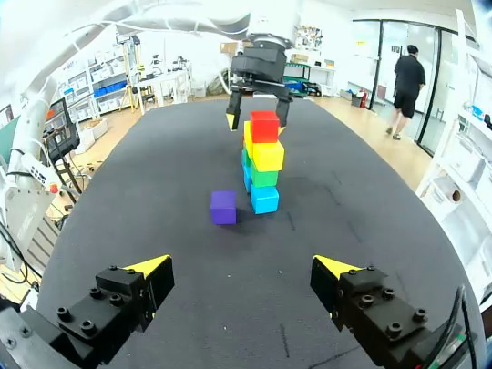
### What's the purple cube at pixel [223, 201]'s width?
30 mm.

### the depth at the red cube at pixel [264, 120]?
204 mm.

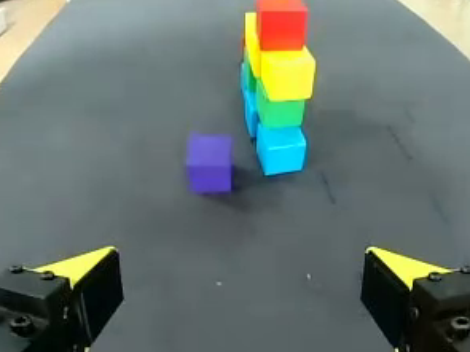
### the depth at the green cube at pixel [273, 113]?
240 mm.

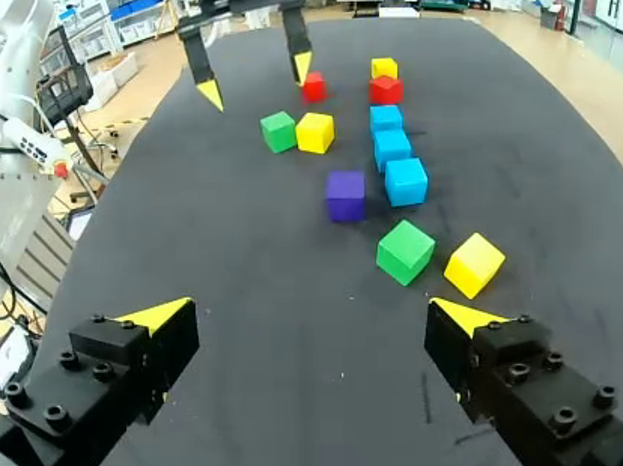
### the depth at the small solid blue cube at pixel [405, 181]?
259 mm.

